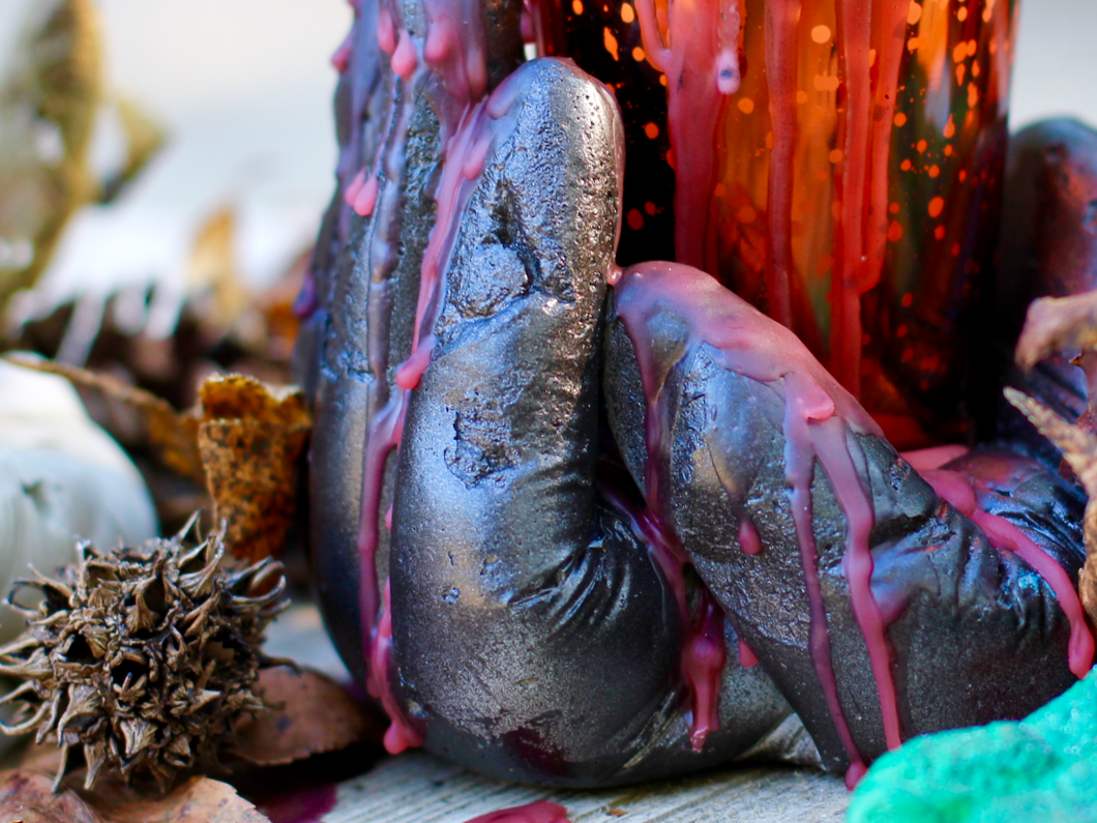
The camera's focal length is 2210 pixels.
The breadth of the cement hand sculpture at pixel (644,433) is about 12 centimeters.
